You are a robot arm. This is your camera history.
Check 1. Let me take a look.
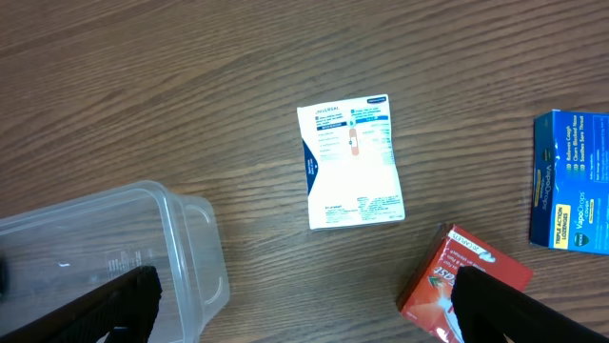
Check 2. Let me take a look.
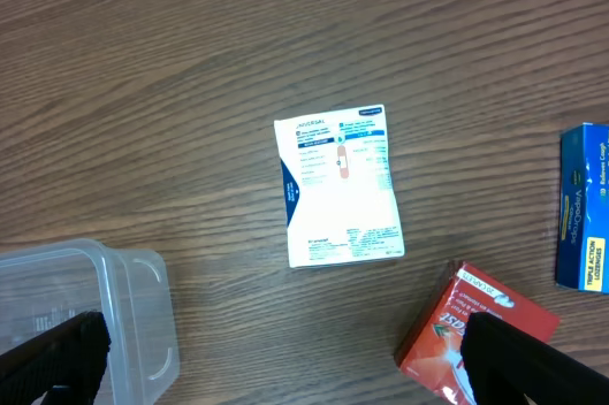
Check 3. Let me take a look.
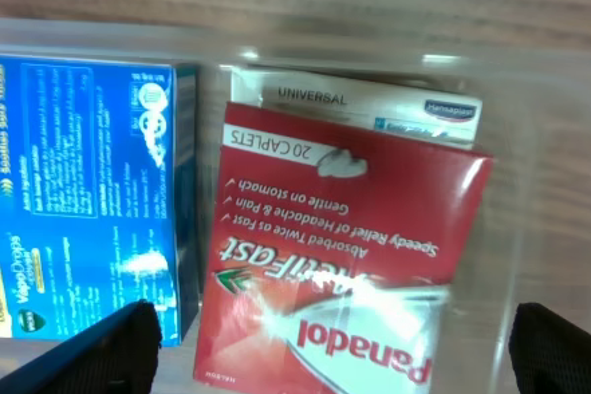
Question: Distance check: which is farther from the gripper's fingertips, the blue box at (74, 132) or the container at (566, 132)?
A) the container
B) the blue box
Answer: A)

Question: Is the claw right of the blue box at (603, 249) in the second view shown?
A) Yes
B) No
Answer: B)

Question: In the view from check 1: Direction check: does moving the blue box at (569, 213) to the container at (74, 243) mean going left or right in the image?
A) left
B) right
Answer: A)

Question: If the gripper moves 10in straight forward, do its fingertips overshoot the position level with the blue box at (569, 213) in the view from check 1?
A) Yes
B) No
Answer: A)

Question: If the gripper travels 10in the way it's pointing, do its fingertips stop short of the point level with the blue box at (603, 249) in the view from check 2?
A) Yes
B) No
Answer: B)

